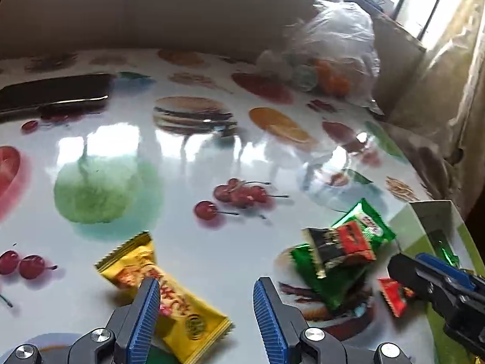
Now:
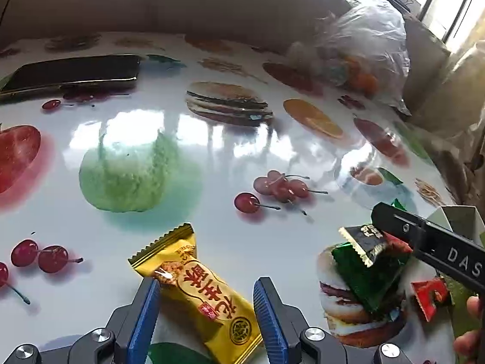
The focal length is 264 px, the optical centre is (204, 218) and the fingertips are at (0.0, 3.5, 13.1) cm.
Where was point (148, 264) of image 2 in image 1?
[112, 269]
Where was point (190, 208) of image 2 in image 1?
[151, 217]
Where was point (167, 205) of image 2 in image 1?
[130, 216]
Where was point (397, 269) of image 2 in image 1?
[362, 267]
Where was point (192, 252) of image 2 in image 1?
[150, 257]
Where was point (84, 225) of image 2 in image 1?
[57, 236]
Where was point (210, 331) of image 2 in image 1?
[165, 327]
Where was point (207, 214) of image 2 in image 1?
[167, 222]
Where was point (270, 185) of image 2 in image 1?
[230, 192]
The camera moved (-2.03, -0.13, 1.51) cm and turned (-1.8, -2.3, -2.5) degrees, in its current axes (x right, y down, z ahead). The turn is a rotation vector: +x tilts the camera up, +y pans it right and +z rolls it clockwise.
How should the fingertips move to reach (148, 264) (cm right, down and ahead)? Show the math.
Same point in image 1: (112, 269)
Lens distortion: too large to triangulate
Depth ≈ 13.3 cm
Right of the camera = (x − centre x) × depth / focal length = (148 − 204) × 13.3 / 264 = -2.8 cm
Down from the camera = (y − centre y) × depth / focal length = (264 − 218) × 13.3 / 264 = 2.3 cm
Offset = (right, down, depth) − fingertips = (-2.8, 2.3, 13.3) − (0.0, 3.5, 13.1) = (-2.8, -1.2, 0.2) cm
Between the fingers? maybe
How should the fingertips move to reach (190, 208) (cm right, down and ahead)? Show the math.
Same point in image 1: (151, 217)
Lens distortion: small
Corrected for the turn = (151, 217) rotated by (1.8, 2.3, 2.5) degrees = (162, 207)
Shift in x = 162 − 190 = -28 px
Pixels from centre = 162 − 204 = -42 px
Depth = (focal length × move right − pixels from centre × move ahead) / shift = (264 × (-2.03) − (-42) × 1.51) / (-28) = (-535.92 − (-63.42)) / (-28) = -472.5 / (-28) = 16.9 cm
Right of the camera = (x − centre x) × depth / focal length = (190 − 204) × 16.9 / 264 = -0.9 cm
Down from the camera = (y − centre y) × depth / focal length = (208 − 218) × 16.9 / 264 = -0.6 cm
Offset = (right, down, depth) − fingertips = (-0.9, -0.6, 16.9) − (0.0, 3.5, 13.1) = (-0.9, -4.1, 3.8) cm
Between the fingers? no
